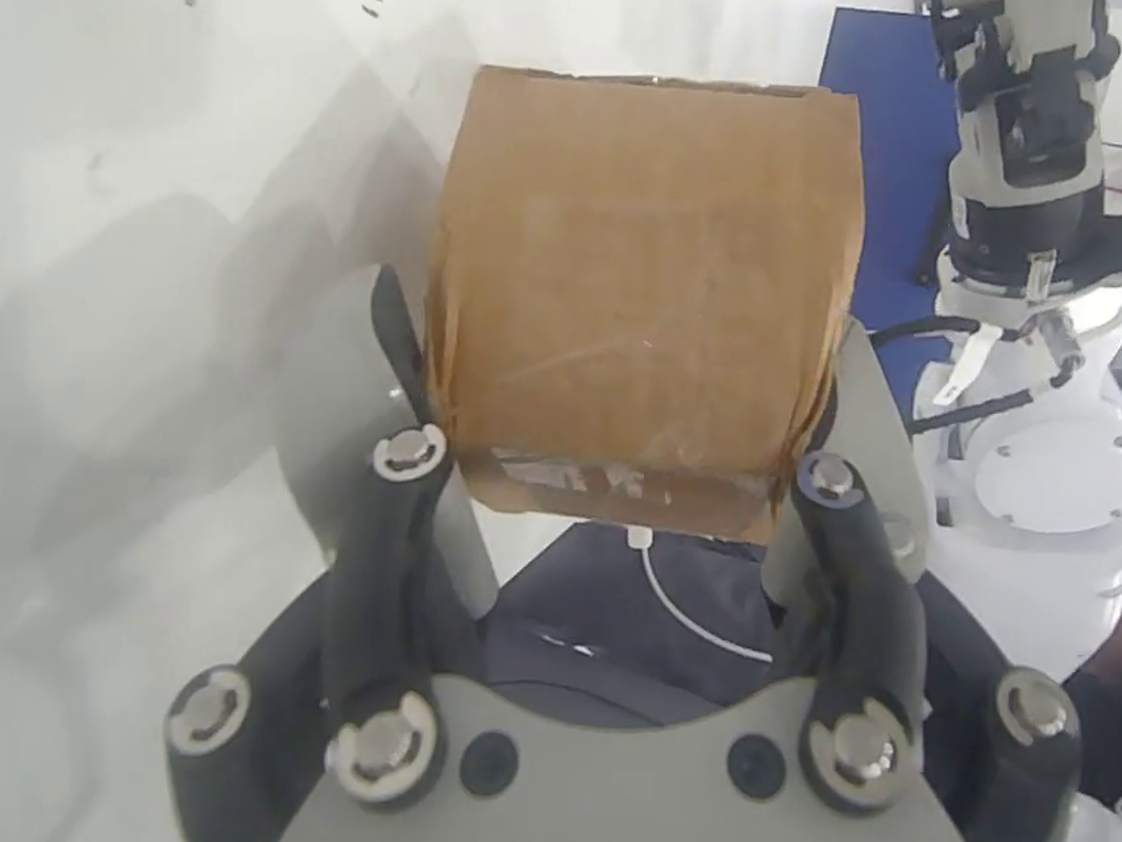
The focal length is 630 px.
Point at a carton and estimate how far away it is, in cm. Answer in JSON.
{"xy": [644, 290], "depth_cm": 11.0}
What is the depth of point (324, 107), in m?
0.132
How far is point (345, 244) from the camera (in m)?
0.148
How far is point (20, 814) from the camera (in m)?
0.108
